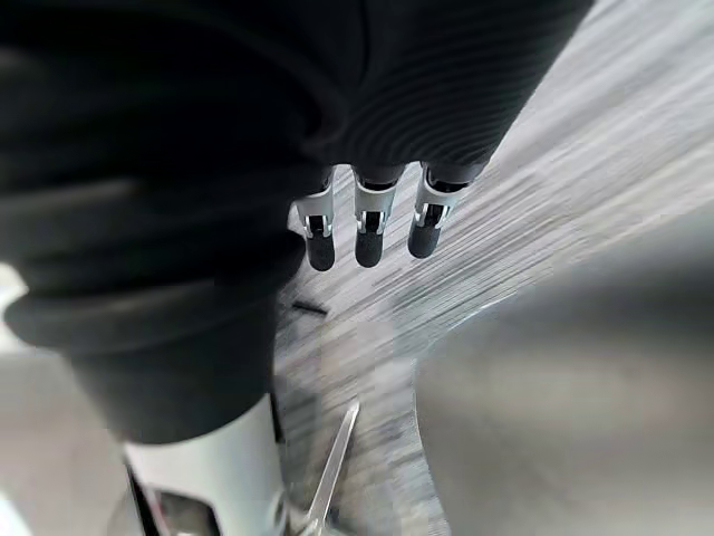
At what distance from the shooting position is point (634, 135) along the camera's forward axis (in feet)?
1.570

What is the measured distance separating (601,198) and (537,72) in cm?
55.4

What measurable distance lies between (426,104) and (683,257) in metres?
0.179

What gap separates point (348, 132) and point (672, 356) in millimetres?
176

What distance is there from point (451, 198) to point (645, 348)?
0.114 m

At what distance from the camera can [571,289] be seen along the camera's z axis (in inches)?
6.90

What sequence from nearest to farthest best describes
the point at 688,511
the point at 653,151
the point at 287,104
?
the point at 287,104, the point at 688,511, the point at 653,151

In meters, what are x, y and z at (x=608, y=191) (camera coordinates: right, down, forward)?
(0.380, -0.131, 0.488)

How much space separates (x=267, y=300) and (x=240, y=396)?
0.063 ft

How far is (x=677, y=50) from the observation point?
46.0 cm

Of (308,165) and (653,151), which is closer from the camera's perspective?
(308,165)

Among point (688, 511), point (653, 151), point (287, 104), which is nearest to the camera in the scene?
point (287, 104)

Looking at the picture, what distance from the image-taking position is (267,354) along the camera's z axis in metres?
0.070

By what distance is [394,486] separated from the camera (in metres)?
0.602

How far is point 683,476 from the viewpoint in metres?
0.134

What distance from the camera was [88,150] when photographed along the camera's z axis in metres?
0.039

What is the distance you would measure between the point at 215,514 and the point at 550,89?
26.51 inches

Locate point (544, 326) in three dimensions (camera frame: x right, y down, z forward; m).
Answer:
(0.102, 0.023, 0.175)

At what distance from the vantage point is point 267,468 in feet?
0.242

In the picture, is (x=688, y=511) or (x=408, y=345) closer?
(x=688, y=511)

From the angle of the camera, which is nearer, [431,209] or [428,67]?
[428,67]

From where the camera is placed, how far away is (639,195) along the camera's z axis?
0.472 meters

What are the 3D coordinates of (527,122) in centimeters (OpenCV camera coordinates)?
(28.9, -25.6, 54.1)
